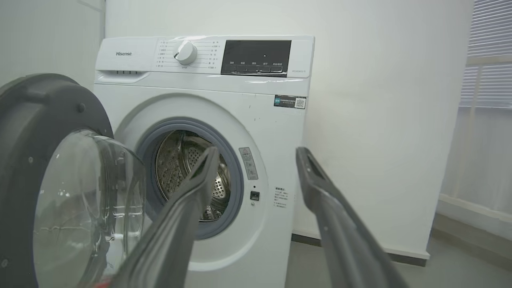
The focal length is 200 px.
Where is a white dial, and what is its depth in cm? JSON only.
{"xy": [185, 52], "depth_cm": 46.4}
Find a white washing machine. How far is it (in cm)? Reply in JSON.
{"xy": [196, 92], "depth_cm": 47.8}
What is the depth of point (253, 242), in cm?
48.8
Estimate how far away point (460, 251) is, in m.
1.028
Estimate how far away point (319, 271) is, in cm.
86.0
